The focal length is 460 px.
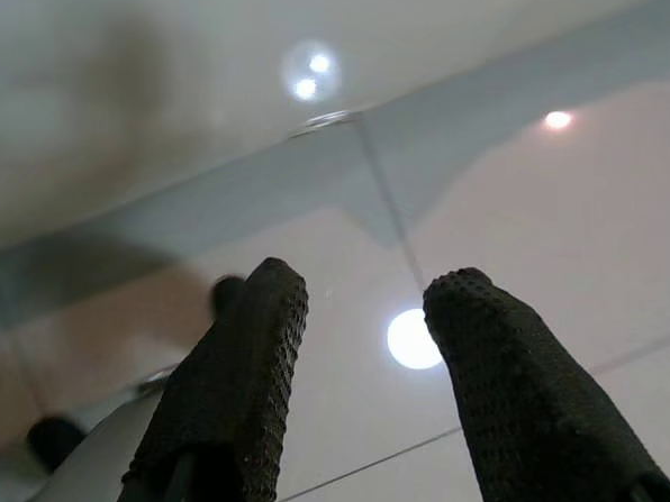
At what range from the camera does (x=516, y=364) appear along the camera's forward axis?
6.7 centimetres

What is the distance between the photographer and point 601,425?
0.192 feet

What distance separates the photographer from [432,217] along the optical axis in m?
0.673

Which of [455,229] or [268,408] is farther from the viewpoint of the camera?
[455,229]

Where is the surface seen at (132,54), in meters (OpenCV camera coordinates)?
(-0.130, -0.126, 0.287)

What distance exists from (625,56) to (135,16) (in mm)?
889

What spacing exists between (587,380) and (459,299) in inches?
1.10

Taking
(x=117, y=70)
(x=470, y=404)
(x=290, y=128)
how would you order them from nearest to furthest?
(x=470, y=404) → (x=117, y=70) → (x=290, y=128)

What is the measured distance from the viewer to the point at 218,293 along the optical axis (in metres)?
0.667

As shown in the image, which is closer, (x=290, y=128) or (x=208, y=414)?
(x=208, y=414)

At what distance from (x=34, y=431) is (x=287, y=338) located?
2.374 ft

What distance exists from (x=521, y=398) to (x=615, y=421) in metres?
0.012

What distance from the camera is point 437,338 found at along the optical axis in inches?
3.90

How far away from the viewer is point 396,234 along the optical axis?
0.670m

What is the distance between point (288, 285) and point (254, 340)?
2.2cm

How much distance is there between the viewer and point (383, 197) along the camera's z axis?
26.34 inches

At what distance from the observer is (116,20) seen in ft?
0.818

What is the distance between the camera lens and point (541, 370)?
0.064 m

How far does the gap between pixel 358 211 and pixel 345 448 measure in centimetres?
35.0

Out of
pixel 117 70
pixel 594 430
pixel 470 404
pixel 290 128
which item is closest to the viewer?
pixel 594 430

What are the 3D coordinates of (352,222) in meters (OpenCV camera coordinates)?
(0.025, -0.042, 0.667)

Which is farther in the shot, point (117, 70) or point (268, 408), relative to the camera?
point (117, 70)

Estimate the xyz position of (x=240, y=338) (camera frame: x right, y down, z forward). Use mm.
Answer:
(-15, 14, 70)
